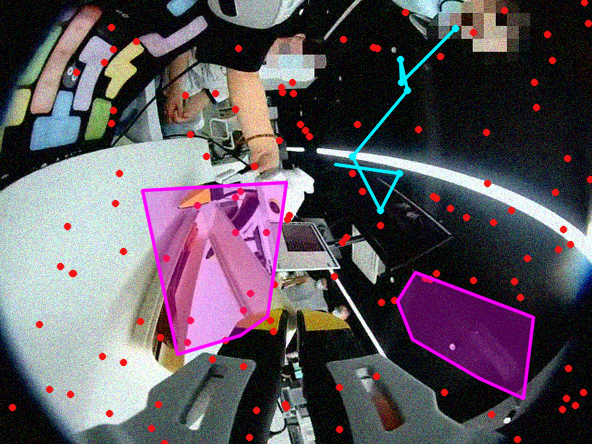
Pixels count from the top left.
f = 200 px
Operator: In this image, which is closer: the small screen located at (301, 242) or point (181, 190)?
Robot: Point (181, 190).
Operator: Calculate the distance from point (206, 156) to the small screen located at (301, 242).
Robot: ~49.8 centimeters.
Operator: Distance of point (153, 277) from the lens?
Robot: ~14.8 centimeters.
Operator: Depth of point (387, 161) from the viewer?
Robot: ~238.8 centimeters.
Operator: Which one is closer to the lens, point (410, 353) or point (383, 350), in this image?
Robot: Point (410, 353).
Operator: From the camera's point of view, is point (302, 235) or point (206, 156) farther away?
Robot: Point (302, 235).
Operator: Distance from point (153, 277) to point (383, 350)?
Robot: ~430.4 centimeters.
